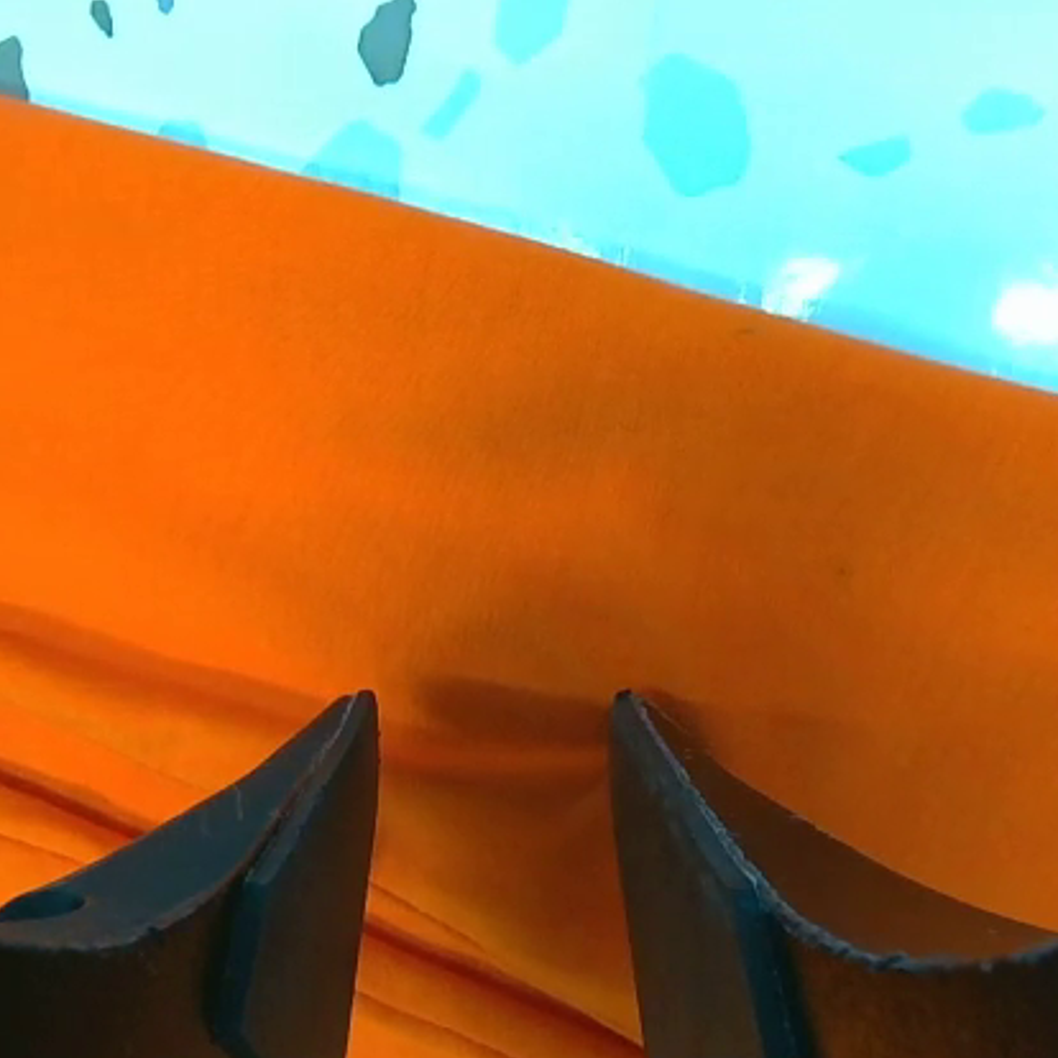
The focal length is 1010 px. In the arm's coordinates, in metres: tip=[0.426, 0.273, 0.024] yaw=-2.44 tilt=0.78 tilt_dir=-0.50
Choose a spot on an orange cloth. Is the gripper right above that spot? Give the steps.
Orange cloth: at (98, 445)
Spot straight below the gripper: (508, 709)
Error right in the image ≈ -0.071 m
Error up in the image ≈ 0.040 m
Image right, in the arm's axes = (cos(yaw), sin(yaw)) = (cos(-2.44), sin(-2.44)) = (-0.764, -0.645)
Image up, in the arm's axes = (-sin(yaw), cos(yaw)) = (0.645, -0.764)
Move = error right × image right + error up × image up = -0.071 × (-0.764, -0.645) + 0.040 × (0.645, -0.764) = (0.080, 0.015) m
New position = tip + move = (0.426, 0.273) + (0.080, 0.015) = (0.506, 0.288) m
Distance to move = √(0.080² + 0.015²) = 0.081 m
Lined up (within 0.02 m)? 0.081 ≥ 0.02, so no
